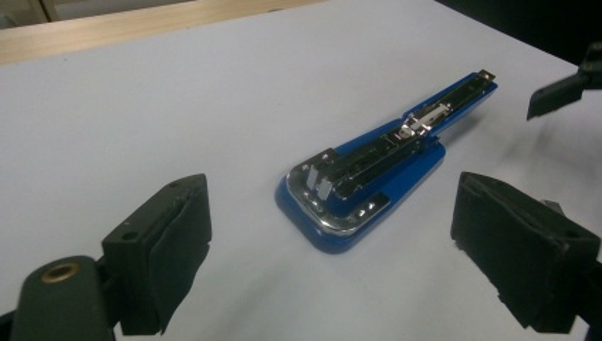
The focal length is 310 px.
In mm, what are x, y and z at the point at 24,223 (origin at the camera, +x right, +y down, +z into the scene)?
(-137, 27, 152)

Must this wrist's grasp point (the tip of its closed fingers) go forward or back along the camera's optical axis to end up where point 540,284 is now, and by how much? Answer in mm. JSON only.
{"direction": "back", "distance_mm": 53}

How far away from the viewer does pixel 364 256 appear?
0.173m

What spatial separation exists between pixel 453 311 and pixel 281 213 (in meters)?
0.106

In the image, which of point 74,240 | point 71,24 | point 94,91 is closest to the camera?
point 74,240

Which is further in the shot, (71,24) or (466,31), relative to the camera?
(466,31)

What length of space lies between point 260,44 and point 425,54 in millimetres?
194

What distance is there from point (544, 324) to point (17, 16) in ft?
4.822

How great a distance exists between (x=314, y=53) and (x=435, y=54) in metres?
0.155

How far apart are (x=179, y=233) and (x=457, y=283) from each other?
0.521 feet

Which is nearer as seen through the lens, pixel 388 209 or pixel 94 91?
pixel 388 209

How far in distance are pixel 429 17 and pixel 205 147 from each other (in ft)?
1.332

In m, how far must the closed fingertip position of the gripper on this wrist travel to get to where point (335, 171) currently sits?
0.053

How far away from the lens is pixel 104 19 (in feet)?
1.102

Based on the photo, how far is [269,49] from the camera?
0.305 m

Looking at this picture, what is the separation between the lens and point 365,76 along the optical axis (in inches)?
11.93

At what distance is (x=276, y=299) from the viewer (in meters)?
0.149

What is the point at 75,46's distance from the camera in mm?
291

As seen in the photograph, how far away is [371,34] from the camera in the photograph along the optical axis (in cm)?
37.1

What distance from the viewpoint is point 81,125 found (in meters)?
0.200

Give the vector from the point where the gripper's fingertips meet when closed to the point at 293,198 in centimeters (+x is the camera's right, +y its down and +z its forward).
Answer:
(-1.4, 1.0, 6.4)

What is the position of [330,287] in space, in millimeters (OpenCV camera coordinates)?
(16, 60, 158)

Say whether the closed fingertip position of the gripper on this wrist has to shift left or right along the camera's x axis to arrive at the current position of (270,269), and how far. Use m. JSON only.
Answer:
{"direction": "left", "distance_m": 0.026}

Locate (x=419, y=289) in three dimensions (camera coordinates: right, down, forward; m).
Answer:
(0.065, 0.064, 0.165)

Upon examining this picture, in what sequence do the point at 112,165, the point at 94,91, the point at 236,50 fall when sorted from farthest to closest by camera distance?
1. the point at 236,50
2. the point at 94,91
3. the point at 112,165

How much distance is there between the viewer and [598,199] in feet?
0.789

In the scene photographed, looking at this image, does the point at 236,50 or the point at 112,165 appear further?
the point at 236,50
